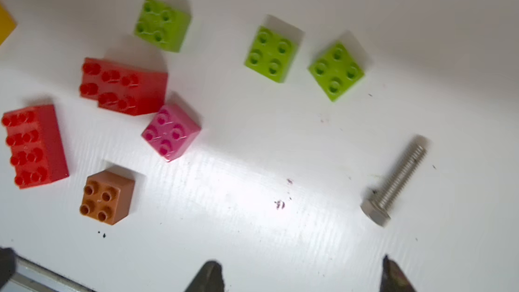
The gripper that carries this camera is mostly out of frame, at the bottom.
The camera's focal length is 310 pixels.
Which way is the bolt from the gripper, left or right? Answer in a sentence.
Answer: Compared with the jaws, the bolt is off to the right.
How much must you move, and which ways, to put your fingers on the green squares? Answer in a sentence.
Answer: To bring the fingertips to the green squares, the gripper must move 2.7cm to the right, 0.4cm up and 15.9cm forward.
